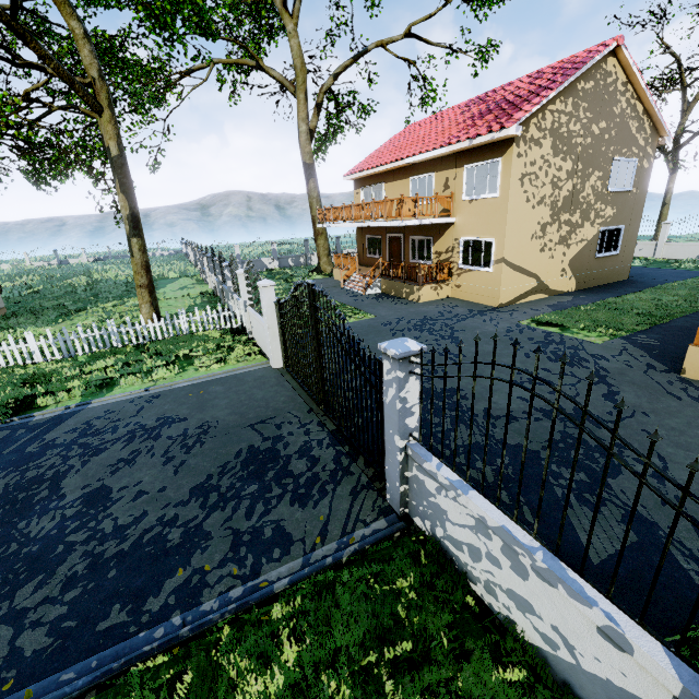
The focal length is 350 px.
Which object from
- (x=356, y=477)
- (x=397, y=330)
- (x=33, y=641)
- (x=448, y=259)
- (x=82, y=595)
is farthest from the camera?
(x=448, y=259)

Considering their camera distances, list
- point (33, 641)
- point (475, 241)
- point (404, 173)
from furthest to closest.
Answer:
point (404, 173), point (475, 241), point (33, 641)

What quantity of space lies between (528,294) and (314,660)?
52.8 ft

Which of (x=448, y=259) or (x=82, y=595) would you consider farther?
(x=448, y=259)

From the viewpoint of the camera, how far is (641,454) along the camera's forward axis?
216cm

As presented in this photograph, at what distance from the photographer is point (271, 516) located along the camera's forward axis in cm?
507

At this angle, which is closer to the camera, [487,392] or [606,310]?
[487,392]

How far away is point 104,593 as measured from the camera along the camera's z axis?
13.5 ft

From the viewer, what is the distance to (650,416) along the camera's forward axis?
22.7 ft

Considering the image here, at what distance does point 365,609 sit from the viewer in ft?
12.2

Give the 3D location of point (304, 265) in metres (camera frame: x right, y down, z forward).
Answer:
(-4.32, -7.96, 33.31)

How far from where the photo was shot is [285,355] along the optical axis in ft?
32.4

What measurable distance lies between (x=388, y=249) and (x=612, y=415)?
17010 millimetres

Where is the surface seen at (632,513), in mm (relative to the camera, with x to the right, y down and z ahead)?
(1839, 1066, 2268)

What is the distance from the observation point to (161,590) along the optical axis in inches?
163

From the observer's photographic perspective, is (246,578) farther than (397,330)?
No

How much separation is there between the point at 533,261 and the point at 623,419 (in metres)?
10.5

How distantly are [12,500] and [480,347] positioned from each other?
1118 cm

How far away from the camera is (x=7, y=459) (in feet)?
22.2

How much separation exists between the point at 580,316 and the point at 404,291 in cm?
773

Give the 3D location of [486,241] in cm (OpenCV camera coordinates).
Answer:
(595, -467, 1517)

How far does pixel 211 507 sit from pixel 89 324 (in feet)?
47.8

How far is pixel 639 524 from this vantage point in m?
4.62
